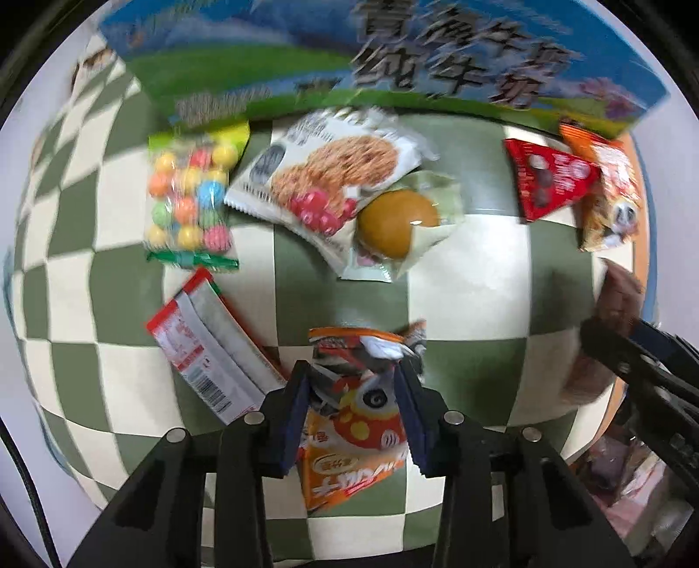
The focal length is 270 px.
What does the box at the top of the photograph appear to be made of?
Printed cardboard
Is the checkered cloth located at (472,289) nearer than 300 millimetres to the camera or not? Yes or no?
Yes
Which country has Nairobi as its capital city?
Nairobi is the capital city of Kenya.
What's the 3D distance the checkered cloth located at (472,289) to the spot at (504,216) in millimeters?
~56 millimetres
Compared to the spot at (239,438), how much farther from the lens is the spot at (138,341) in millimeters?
~94 millimetres
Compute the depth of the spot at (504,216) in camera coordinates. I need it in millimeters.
~155 millimetres
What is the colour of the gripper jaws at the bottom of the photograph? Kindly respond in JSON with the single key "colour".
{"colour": "black"}
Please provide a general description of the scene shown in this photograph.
The photograph looks down on a checkered surface on which several small packaged snacks are scattered, with a box bearing Chinese characters along the top edge. The dark jaws of a gripper reach in from the bottom, on either side of one of the packets.
